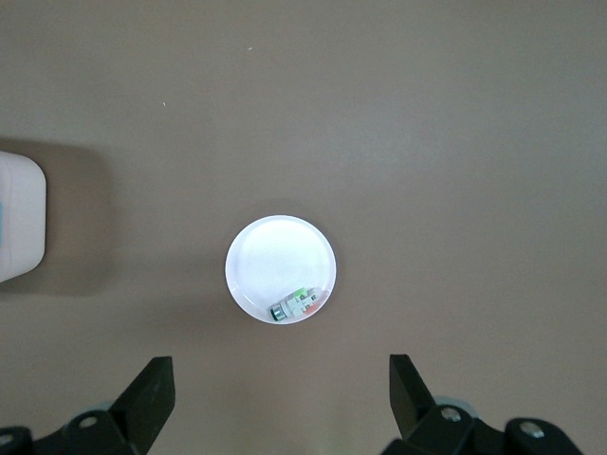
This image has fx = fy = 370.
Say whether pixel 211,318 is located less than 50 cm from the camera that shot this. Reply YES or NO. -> NO
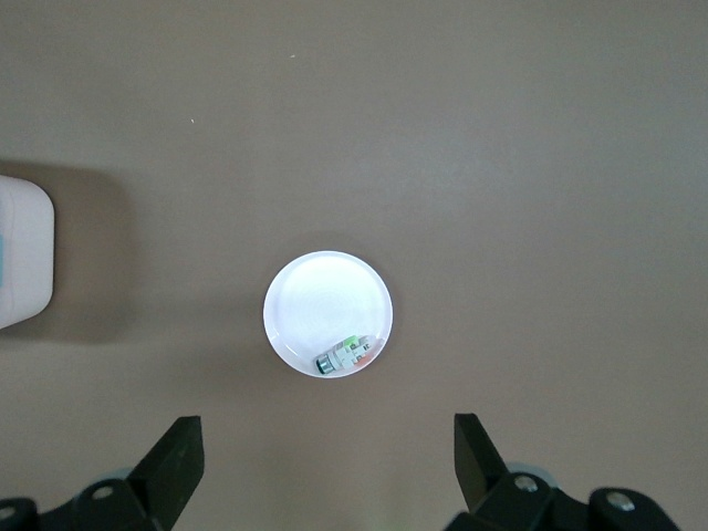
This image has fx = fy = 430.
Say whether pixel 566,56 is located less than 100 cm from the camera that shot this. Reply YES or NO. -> YES
